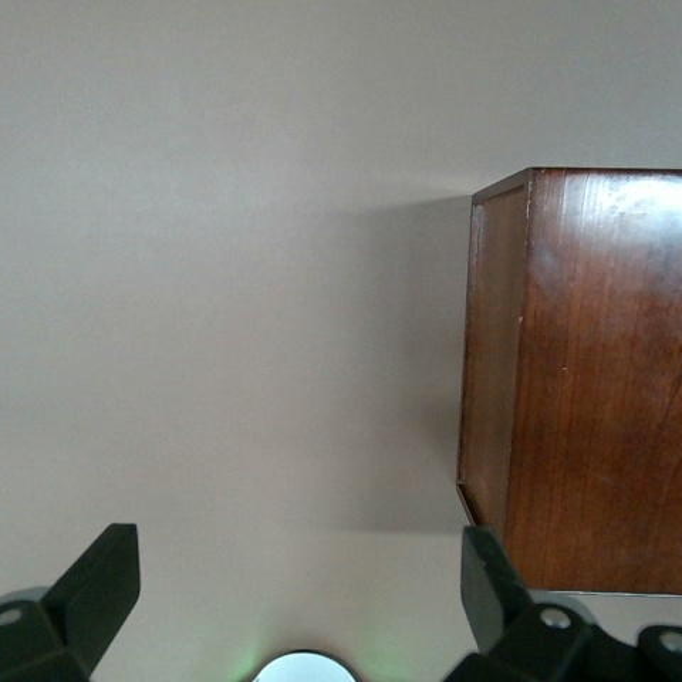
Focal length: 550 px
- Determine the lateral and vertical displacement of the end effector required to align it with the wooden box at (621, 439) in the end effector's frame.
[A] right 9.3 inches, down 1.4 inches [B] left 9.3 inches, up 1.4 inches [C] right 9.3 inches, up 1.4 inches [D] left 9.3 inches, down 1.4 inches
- A
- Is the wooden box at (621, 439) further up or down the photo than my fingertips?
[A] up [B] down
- A
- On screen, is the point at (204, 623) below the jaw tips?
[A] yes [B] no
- A
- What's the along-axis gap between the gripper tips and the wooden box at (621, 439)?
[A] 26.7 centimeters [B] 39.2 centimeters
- A
